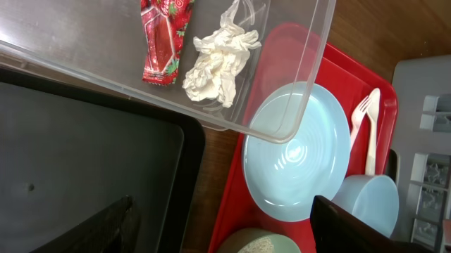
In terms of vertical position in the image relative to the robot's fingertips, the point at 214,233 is further down.
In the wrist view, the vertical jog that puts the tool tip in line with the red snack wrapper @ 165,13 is 7.4 cm up.
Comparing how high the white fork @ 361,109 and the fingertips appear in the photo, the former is higher.
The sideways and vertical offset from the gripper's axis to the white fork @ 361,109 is 22.0 cm right and 6.5 cm down.
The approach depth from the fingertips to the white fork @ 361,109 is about 27.4 cm.
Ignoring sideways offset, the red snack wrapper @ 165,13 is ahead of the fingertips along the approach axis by 17.0 cm.
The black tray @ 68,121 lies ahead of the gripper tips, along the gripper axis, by 11.0 cm.
